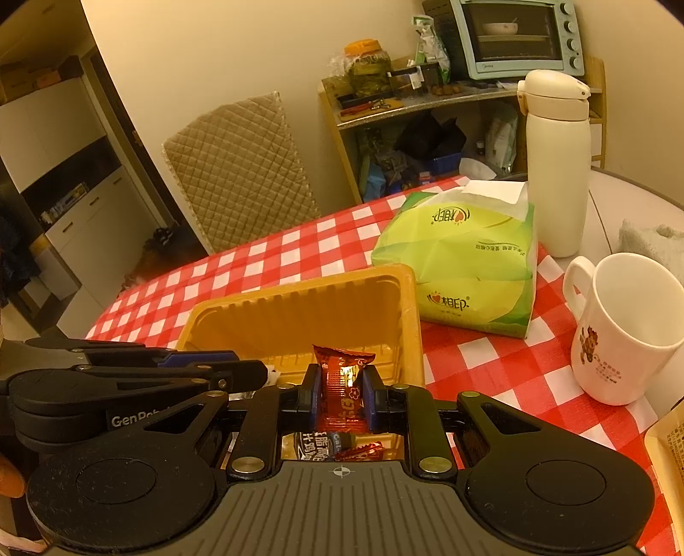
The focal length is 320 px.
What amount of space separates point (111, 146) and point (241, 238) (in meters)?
2.437

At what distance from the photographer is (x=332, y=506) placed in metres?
0.047

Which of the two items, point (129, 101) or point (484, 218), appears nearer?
point (484, 218)

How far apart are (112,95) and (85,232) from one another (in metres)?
1.422

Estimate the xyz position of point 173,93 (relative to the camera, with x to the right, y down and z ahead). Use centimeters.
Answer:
(-63.4, -76.4, 89.7)

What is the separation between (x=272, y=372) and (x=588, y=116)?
37.0 centimetres

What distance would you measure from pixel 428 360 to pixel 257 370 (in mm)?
144

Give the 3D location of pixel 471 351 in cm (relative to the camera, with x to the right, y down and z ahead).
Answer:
(10.6, 4.6, 24.6)

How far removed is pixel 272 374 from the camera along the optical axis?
273 millimetres

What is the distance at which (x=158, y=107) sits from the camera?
92.1cm

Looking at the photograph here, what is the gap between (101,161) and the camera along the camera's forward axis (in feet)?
6.926

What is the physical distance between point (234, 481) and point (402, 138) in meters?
1.195

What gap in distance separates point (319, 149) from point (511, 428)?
1217mm

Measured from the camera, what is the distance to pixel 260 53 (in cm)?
85.1

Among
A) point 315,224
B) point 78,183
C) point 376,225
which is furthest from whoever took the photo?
point 78,183

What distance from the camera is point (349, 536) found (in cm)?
4.0

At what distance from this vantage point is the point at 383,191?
92.5 cm

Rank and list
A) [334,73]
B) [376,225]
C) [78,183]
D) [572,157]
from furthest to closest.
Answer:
[78,183] → [334,73] → [376,225] → [572,157]

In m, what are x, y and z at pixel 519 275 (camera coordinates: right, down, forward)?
(0.121, -0.014, 0.195)

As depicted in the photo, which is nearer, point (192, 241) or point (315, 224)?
point (315, 224)

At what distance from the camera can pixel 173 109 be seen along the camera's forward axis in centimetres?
93.9

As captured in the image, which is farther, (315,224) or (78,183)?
(78,183)

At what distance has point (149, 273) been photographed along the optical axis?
91.33 inches
